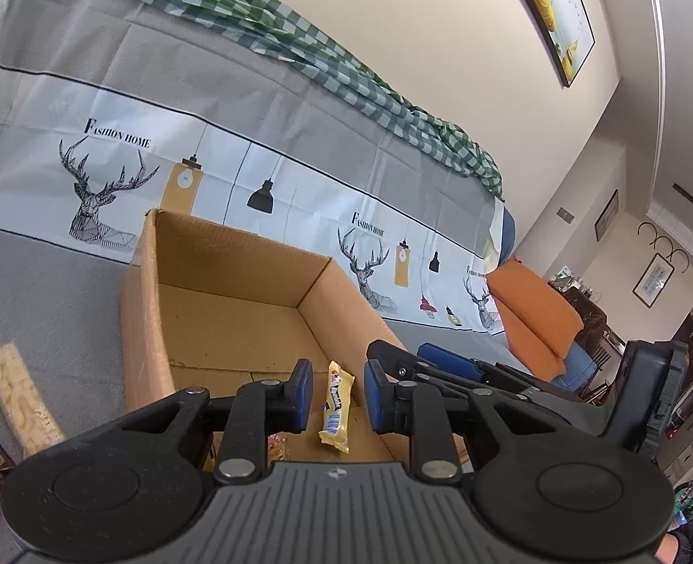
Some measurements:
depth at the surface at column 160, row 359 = 8 inches.
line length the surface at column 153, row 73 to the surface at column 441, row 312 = 38 inches.
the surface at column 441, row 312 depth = 40 inches.
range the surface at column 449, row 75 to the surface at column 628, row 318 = 151 inches.
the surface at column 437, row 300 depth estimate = 41 inches.
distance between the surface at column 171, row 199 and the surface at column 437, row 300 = 32 inches.
